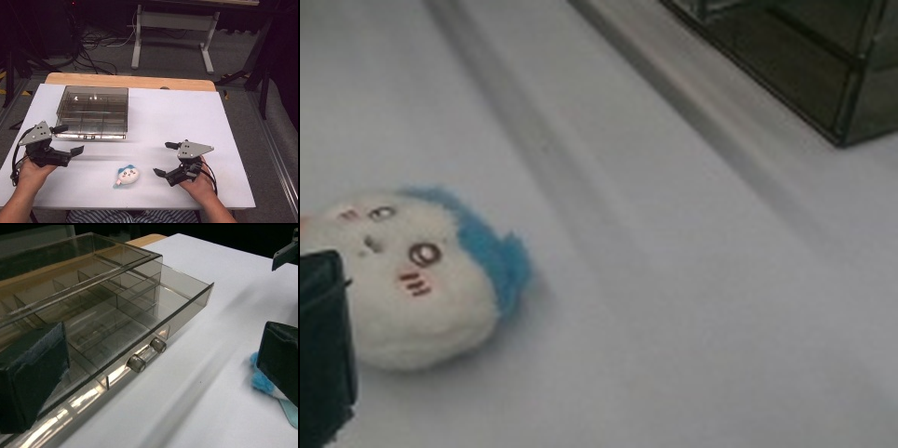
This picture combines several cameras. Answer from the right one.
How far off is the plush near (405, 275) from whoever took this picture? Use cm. Approx. 17.3 centimetres
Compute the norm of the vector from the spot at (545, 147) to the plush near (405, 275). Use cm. Approx. 10.7 centimetres
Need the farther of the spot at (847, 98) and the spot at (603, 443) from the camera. The spot at (847, 98)
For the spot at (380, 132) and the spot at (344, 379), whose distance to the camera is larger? The spot at (380, 132)
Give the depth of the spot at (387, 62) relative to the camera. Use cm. Approx. 31.6 centimetres
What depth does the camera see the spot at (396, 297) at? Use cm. Approx. 16.9 centimetres
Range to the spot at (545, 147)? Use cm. Approx. 26.6 centimetres
